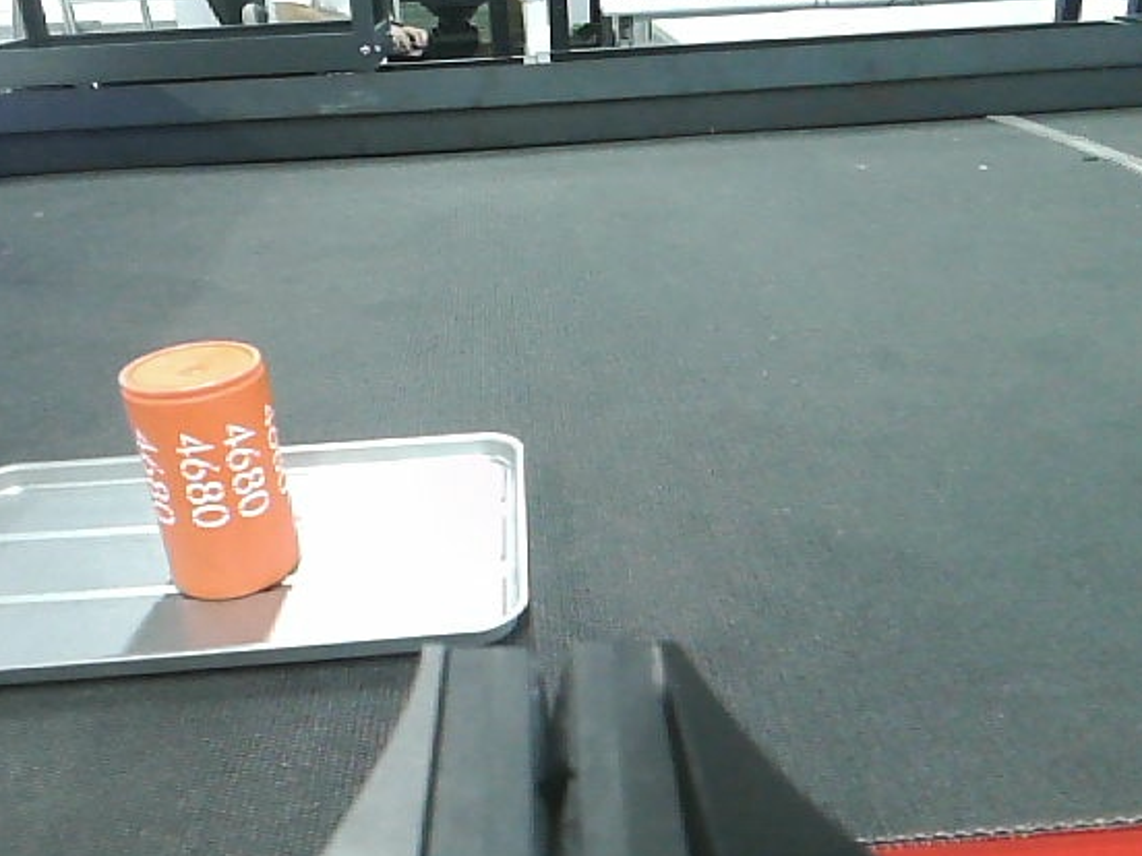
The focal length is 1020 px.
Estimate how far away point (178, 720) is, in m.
0.311
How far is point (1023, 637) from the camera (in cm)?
32.4
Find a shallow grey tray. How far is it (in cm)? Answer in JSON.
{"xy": [32, 582], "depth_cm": 38.1}
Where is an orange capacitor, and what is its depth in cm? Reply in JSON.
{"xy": [197, 398], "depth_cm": 33.4}
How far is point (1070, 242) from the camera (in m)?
0.662
